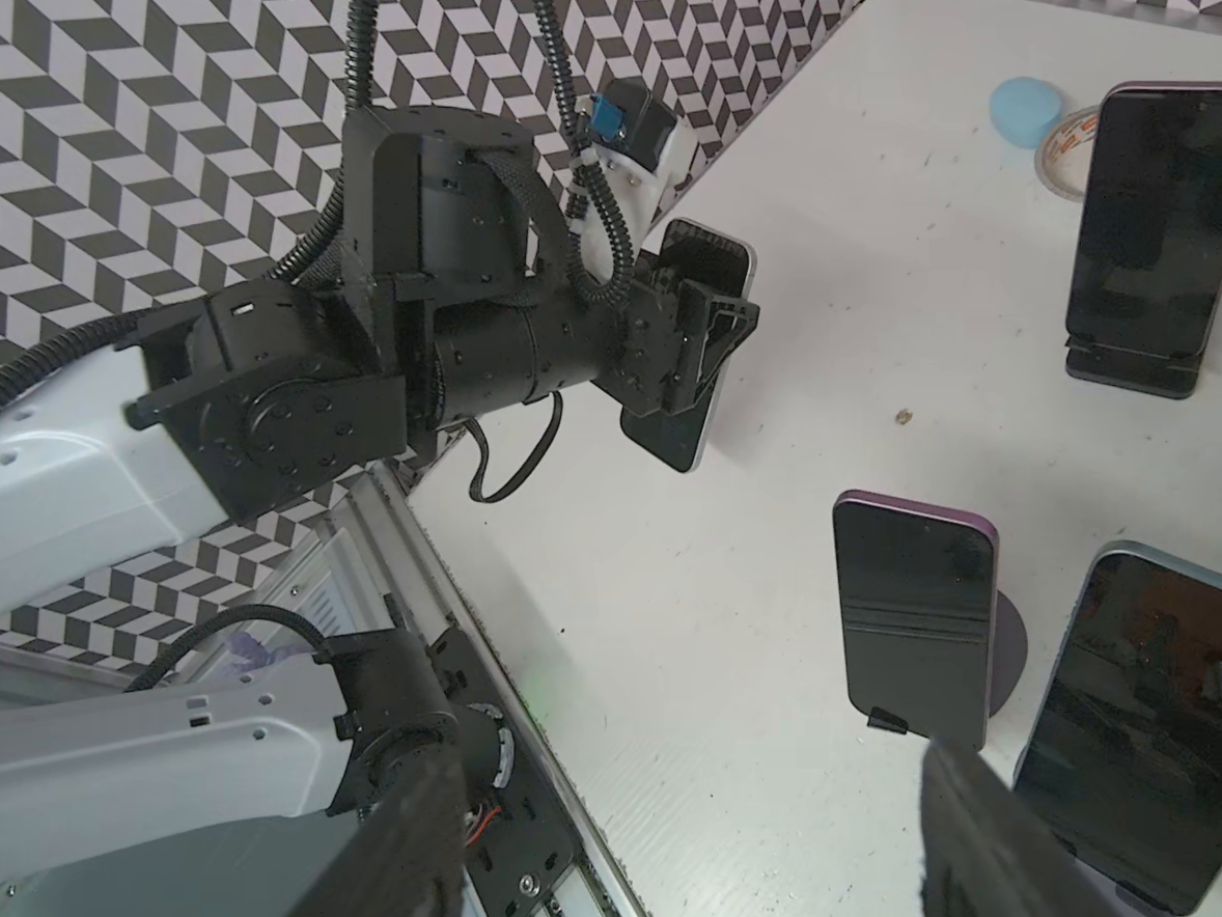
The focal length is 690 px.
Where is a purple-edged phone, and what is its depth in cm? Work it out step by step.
Position in the image: (912, 612)
Edges: (841, 618), (995, 623)
Size in the image = √((995 - 841)² + (623 - 618)²) = 154 px
Real size ≈ 6.7 cm
Distance from the camera = focal length · real size / size in the image = 690 · 6.7 / 154 = 30.0 cm
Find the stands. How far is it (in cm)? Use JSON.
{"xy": [1133, 370], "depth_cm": 42.2}
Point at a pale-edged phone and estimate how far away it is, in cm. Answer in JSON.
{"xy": [1174, 731], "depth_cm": 24.5}
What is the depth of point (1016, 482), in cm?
43.0
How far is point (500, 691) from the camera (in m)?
0.50
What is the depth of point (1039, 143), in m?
0.53
